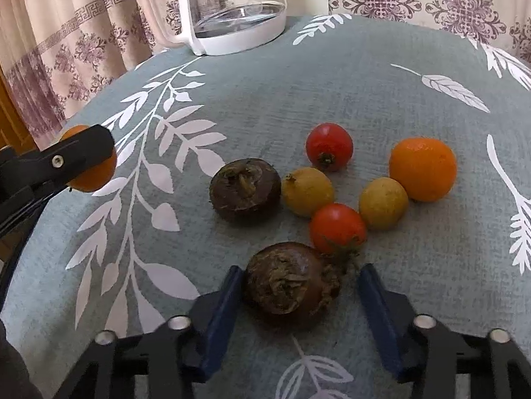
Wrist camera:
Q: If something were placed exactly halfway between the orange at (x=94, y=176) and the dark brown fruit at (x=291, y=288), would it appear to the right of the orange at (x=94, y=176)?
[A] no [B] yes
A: B
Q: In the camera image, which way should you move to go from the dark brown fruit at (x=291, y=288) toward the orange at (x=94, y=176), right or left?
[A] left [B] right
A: A
